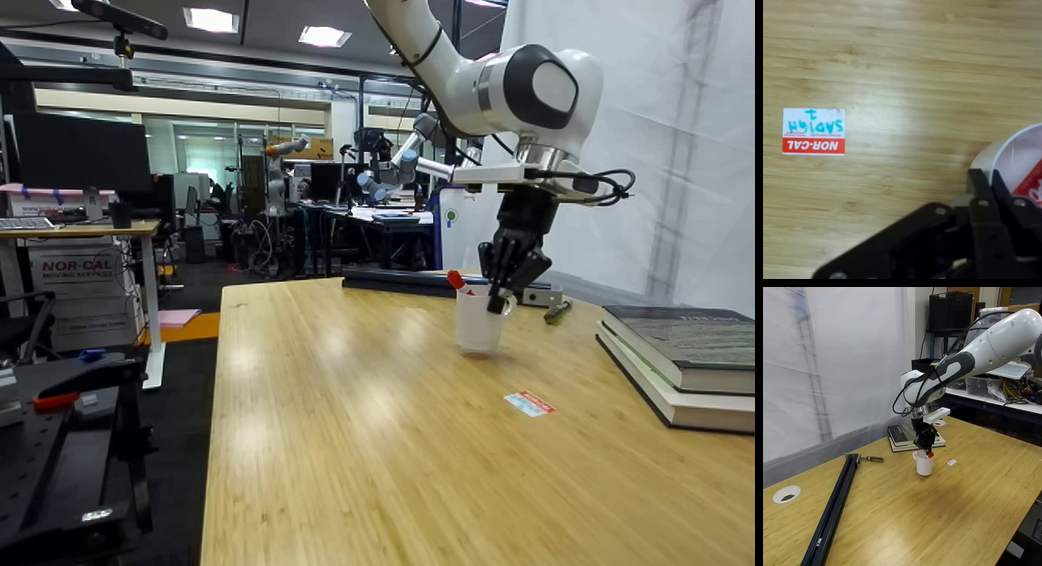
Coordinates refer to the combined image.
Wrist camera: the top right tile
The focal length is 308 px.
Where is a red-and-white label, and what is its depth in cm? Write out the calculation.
Pixel: (814, 131)
Edges: (782, 131), (845, 132)
Size in pixels = sqrt((845 - 782)^2 + (132 - 131)^2) = 63 px
Real size ≈ 5.0 cm
Distance = focal length * real size / size in pixels = 308 * 5.0 / 63 = 24.4 cm
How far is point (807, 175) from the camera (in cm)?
25.2
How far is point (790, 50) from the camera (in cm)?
25.2
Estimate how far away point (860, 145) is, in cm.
25.3
